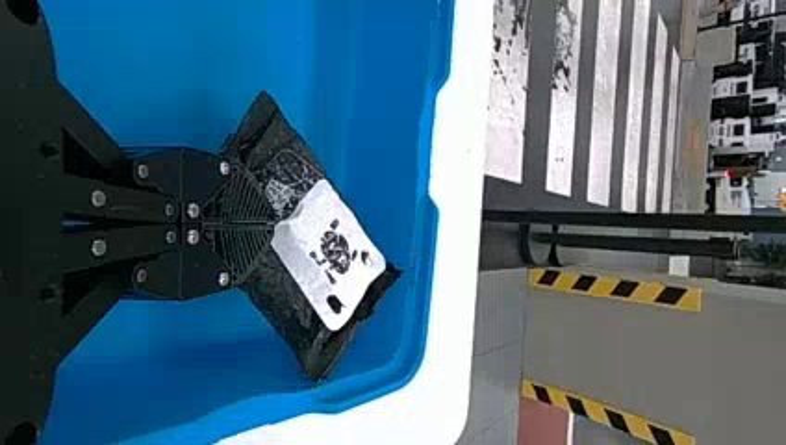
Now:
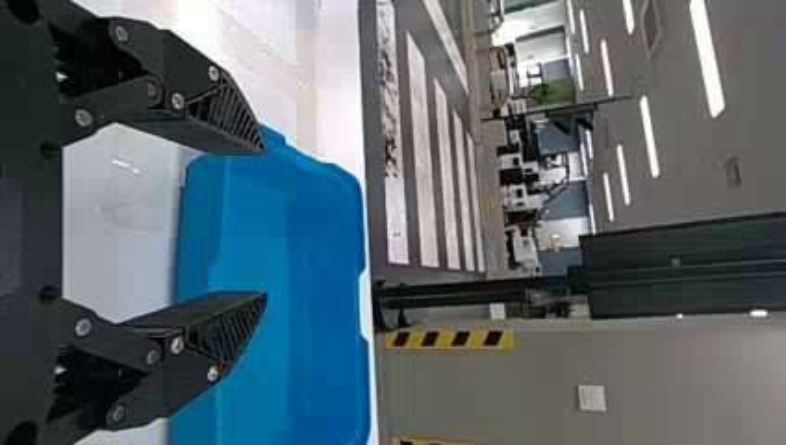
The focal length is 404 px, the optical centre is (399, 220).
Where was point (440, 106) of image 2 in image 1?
[640, 8]
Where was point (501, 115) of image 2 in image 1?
[731, 20]
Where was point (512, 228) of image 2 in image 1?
[718, 175]
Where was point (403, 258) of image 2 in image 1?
[563, 189]
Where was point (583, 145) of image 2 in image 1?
out of view
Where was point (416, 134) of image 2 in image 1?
[600, 40]
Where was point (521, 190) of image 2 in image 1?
[743, 125]
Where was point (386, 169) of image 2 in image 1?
[555, 80]
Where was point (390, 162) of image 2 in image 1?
[561, 72]
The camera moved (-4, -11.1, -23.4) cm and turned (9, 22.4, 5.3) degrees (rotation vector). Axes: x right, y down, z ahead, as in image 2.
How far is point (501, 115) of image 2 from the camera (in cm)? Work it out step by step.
Same point in image 1: (731, 20)
Lens distortion: small
Corrected for the turn = (731, 20) rotated by (-9, -22.4, -5.3) degrees = (500, 106)
Disparity in y = 106 − 115 = -9 px, too small to triangulate
Estimated depth ≈ 715.7 cm
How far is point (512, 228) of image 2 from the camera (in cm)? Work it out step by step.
Same point in image 1: (718, 175)
Lens distortion: small
Corrected for the turn = (718, 175) rotated by (-9, -22.4, -5.3) degrees = (511, 224)
Disparity in y = 224 − 228 = -4 px, too small to triangulate
Estimated depth ≈ 800.0 cm
